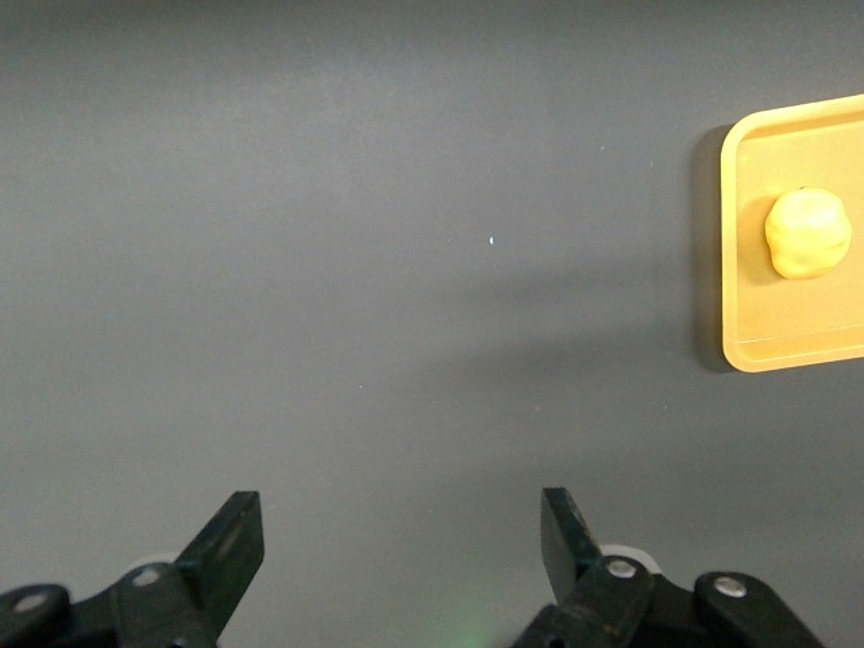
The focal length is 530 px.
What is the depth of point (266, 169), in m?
0.532
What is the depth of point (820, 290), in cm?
55.3
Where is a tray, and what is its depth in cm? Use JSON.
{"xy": [747, 290], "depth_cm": 55.4}
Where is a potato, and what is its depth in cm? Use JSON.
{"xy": [807, 232], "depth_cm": 48.6}
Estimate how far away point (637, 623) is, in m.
0.094
